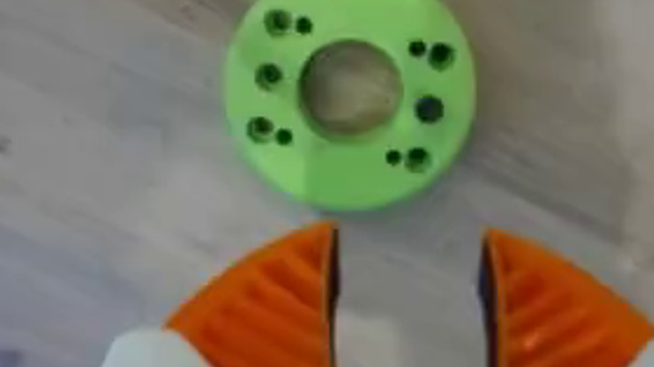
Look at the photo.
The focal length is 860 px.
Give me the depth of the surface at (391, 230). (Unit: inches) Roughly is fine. Approx. 13 inches
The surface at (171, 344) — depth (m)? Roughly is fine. Approx. 0.15 metres
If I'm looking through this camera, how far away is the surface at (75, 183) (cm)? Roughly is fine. Approx. 34 centimetres
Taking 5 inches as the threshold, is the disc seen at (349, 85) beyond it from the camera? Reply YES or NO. YES
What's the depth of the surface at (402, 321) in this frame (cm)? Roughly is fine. Approx. 35 centimetres
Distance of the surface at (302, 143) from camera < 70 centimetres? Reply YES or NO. YES
